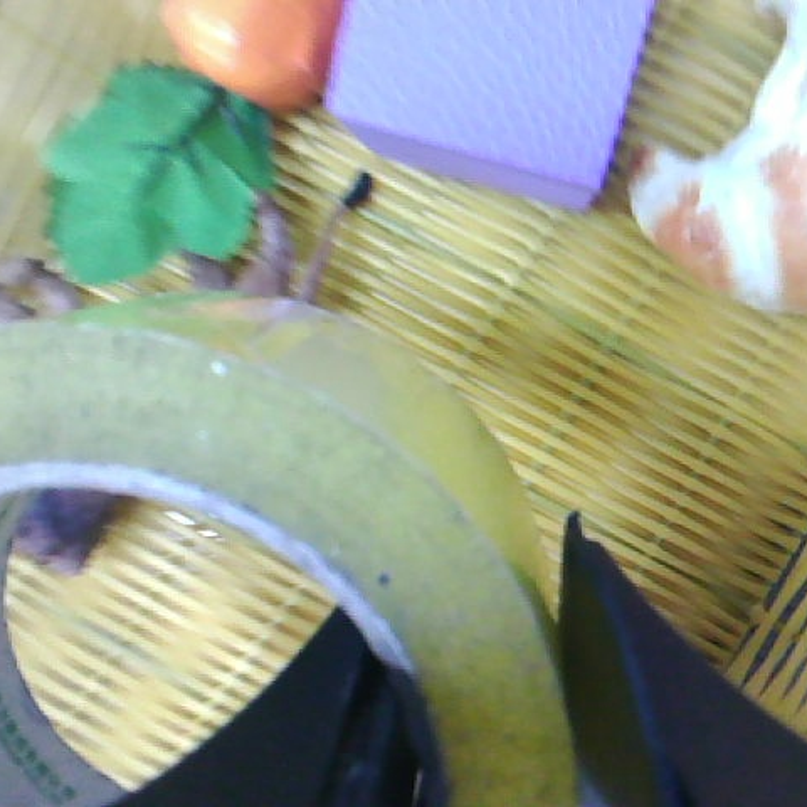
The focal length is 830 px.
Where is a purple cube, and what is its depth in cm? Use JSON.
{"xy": [498, 93], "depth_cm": 17.6}
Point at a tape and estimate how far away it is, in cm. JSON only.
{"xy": [266, 416], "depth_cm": 8.9}
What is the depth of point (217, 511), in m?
0.090
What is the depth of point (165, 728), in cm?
23.2
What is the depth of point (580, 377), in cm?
24.0
